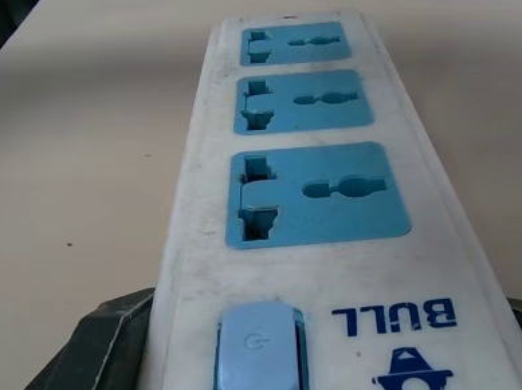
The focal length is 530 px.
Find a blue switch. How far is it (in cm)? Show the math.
Pixel: (259, 359)
Edges: (217, 363), (299, 358)
Span in the image = sqrt((299 - 217)^2 + (363 - 358)^2) = 82 px
Real span: about 1.0 cm
Distance from the camera = focal length * real span / span in the image = 530 * 1.0 / 82 = 6.5 cm
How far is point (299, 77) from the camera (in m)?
0.139
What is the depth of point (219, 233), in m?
0.091
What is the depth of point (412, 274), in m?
0.079
